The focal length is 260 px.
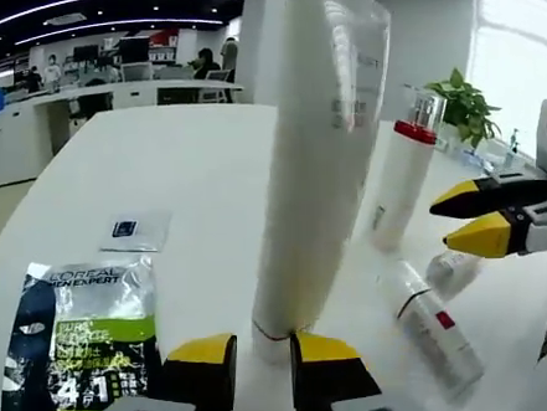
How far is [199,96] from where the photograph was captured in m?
2.925

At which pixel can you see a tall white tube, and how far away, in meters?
[321,149], 0.075 meters

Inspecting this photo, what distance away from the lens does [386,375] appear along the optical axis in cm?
13.3

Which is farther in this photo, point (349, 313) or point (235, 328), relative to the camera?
point (349, 313)

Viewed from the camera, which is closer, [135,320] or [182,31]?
[135,320]

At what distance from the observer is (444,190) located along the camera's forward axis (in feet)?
1.557

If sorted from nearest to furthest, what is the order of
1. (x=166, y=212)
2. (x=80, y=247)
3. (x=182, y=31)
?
1. (x=80, y=247)
2. (x=166, y=212)
3. (x=182, y=31)

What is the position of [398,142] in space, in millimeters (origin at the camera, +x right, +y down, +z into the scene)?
(113, -57, 213)

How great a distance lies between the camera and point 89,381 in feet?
0.309

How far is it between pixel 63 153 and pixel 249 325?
49.0 cm

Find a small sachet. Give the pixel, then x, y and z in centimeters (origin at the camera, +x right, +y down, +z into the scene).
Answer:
(135, 230), at (-13.2, 2.3, 22.6)

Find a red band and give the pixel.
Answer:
[416, 133]

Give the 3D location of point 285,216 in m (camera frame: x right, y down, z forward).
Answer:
(0.004, 0.004, 0.086)

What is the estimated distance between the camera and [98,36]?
13.254 ft

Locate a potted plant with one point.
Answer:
[464,106]

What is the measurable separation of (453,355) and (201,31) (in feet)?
21.480

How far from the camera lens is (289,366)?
136 millimetres

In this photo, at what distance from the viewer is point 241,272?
0.665ft

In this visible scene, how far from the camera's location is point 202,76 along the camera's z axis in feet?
9.977

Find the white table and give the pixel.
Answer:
(185, 162)

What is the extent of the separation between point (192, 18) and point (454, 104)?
598.5cm

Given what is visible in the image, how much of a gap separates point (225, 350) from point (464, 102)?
115.8 centimetres
